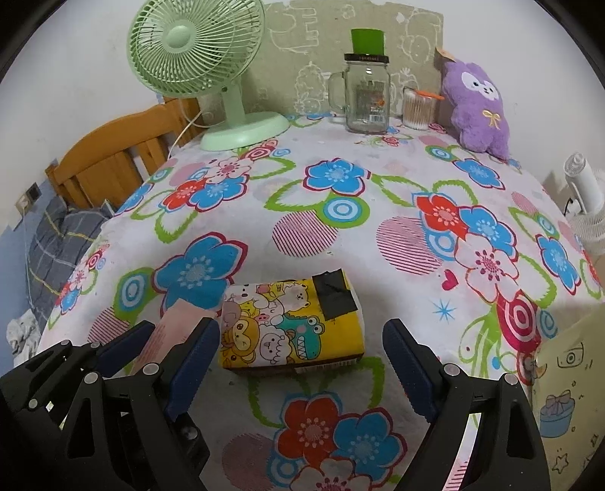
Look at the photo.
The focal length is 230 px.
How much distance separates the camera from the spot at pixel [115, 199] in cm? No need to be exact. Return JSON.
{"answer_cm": 65}
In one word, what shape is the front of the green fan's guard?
Round
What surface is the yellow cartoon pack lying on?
A table with a floral tablecloth
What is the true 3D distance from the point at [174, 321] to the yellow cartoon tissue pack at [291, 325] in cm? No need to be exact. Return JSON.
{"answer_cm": 9}
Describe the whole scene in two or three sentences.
A black gripper reaches over a table covered with a white cloth printed with colourful flowers, with a yellow cartoon-patterned pack lying between its jaws. Towards the back of the table are a pale green fan, a glass jar mug with a green top, a small clear container with an orange lid and a purple plush toy. A wooden chair with a plaid cloth or cushion is on the left, and part of a white fan shows on the right.
